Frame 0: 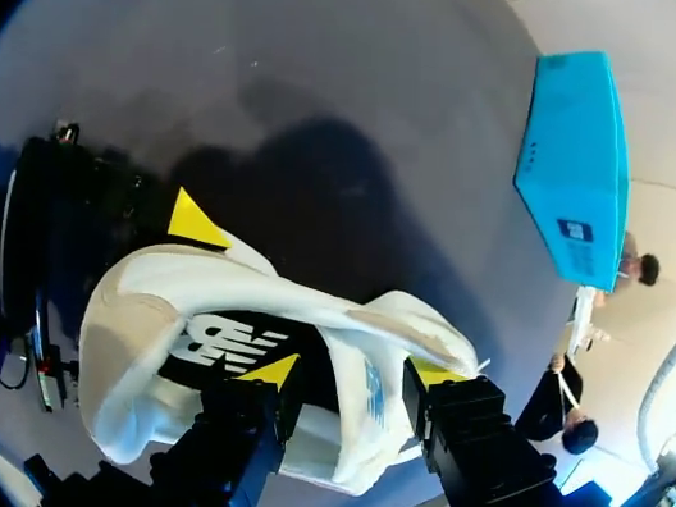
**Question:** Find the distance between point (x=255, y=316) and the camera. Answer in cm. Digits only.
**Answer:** 12.6

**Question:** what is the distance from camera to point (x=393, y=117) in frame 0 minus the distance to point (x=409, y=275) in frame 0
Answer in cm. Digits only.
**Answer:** -3.8

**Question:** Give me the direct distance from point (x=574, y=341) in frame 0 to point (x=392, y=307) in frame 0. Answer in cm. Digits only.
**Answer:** 181.3

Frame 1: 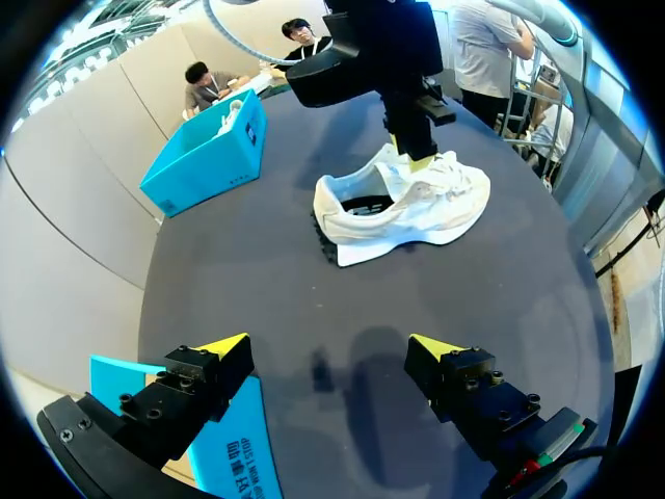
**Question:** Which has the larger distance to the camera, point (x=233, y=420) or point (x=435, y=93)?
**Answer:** point (x=233, y=420)

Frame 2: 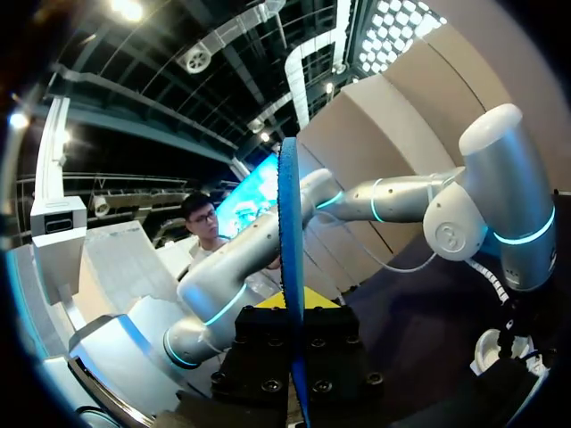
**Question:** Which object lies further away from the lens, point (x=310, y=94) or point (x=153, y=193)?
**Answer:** point (x=310, y=94)

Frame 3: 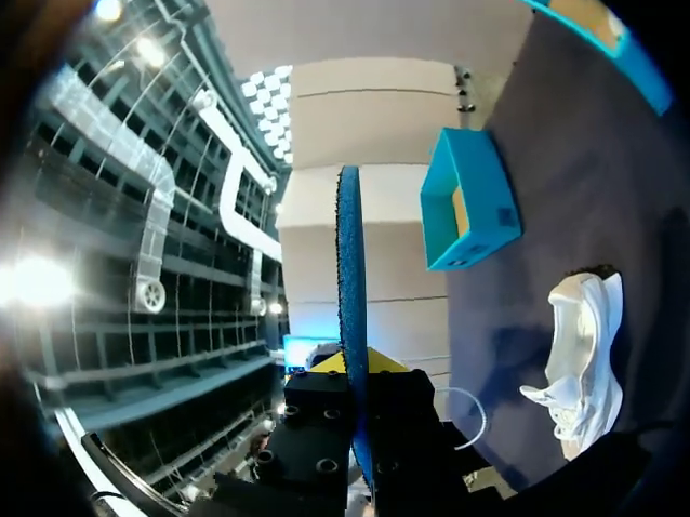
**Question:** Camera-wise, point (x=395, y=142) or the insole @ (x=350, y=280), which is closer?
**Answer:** insole @ (x=350, y=280)

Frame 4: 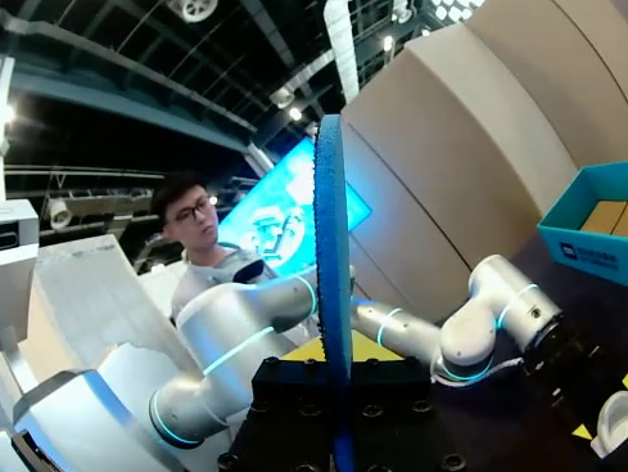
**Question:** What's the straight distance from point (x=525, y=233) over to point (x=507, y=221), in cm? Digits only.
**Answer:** 16.8

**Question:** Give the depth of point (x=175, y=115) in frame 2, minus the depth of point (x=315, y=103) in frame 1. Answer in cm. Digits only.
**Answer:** 375.5

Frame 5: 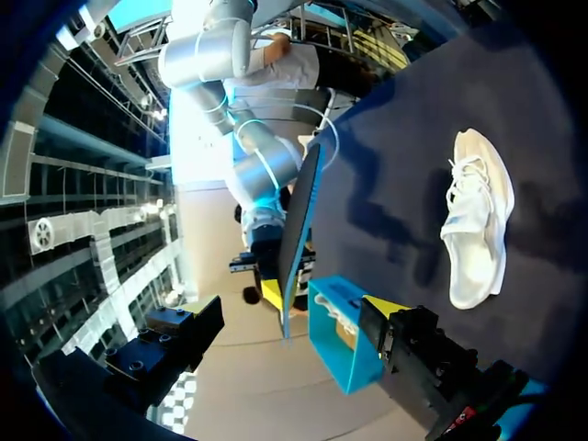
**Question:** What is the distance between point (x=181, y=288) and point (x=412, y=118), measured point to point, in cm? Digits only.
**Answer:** 750.9

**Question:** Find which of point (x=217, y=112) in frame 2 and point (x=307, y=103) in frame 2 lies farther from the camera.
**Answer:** point (x=307, y=103) in frame 2

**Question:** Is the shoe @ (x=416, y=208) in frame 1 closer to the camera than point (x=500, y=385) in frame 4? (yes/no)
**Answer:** Yes

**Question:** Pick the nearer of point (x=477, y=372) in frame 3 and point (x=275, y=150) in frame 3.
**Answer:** point (x=477, y=372) in frame 3

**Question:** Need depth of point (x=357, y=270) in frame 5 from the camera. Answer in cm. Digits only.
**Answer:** 64.8

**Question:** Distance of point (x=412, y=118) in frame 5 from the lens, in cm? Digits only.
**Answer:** 34.9

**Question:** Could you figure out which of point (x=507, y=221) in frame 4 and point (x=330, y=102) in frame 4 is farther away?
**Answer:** point (x=330, y=102) in frame 4

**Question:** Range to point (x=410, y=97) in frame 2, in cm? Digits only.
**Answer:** 150.2

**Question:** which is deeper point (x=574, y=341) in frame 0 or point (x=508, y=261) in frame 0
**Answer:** point (x=574, y=341) in frame 0

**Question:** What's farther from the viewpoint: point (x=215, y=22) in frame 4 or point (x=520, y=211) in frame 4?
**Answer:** point (x=215, y=22) in frame 4

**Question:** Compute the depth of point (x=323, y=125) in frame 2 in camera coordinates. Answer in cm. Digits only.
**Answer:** 167.8

